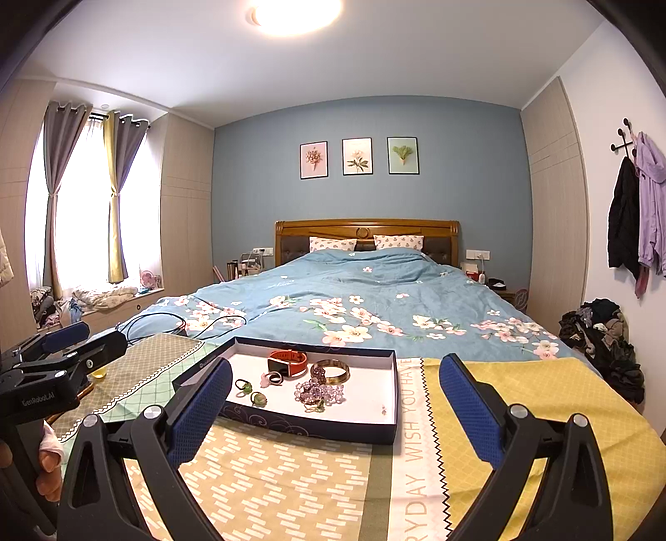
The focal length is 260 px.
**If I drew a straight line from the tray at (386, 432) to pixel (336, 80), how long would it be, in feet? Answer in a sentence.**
Measured point to point, the tray at (386, 432) and pixel (336, 80) are 8.7 ft apart.

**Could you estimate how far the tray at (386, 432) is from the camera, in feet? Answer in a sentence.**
In camera coordinates, the tray at (386, 432) has a depth of 0.8 ft.

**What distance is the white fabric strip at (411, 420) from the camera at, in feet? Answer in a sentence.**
From where the picture was taken, the white fabric strip at (411, 420) is about 0.9 ft away.

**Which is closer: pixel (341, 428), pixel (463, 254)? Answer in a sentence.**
Between pixel (341, 428) and pixel (463, 254), the one closer to the camera is pixel (341, 428).

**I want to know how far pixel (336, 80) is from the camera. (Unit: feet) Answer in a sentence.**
Pixel (336, 80) lies at roughly 6.0 ft from the camera.

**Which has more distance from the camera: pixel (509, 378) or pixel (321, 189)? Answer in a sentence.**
Comparing how far pixel (321, 189) and pixel (509, 378) are from the camera, the farther is pixel (321, 189).

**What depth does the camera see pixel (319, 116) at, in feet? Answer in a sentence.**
The photo places pixel (319, 116) at a depth of 7.6 ft.

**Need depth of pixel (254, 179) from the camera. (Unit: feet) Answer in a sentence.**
The range from the camera to pixel (254, 179) is 8.6 ft.

